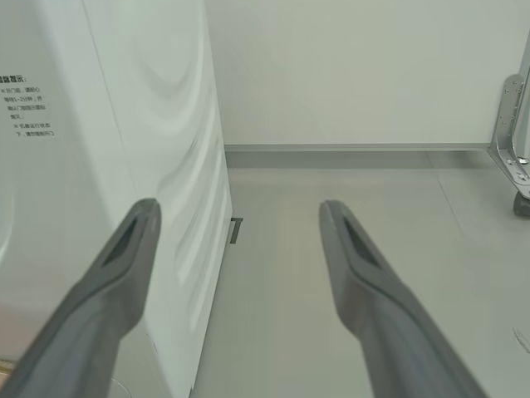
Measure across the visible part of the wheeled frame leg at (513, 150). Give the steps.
Physical span: about 25.2 cm
Edge pixels: (502, 94), (526, 217)
Span in pixels = sqrt((526 - 502)^2 + (217 - 94)^2) = 125 px
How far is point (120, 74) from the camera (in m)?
0.34
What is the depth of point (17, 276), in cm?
37.0
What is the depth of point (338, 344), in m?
0.59
